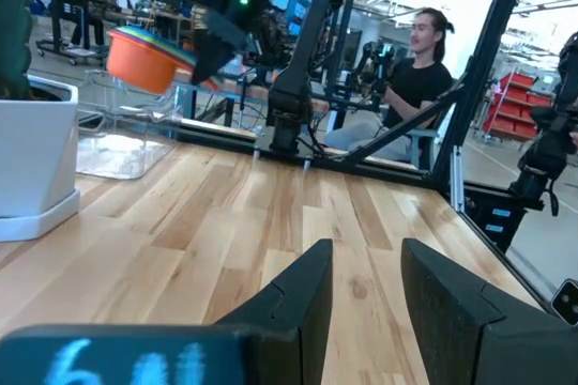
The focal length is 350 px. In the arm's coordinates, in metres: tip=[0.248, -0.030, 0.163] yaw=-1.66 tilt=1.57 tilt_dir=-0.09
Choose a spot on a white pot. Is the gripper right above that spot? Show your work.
White pot: pixel (35, 132)
Spot straight below the gripper: below the image
Error right in the image ≈ -0.279 m
Error up in the image ≈ 0.213 m
Image right, in the arm's axes = (cos(yaw), sin(yaw)) = (cos(-1.66), sin(-1.66)) = (-0.089, -0.996)
Image up, in the arm's axes = (-sin(yaw), cos(yaw)) = (0.996, -0.089)
Move = error right × image right + error up × image up = -0.279 × (-0.089, -0.996) + 0.213 × (0.996, -0.089) = (0.237, 0.259) m
Target = tip + move = (0.248, -0.030) + (0.237, 0.259) = (0.485, 0.229) m
Distance to move = √(0.237² + 0.259²) = 0.351 m
Lined up (within 0.02 m)? 0.351 ≥ 0.02, so no
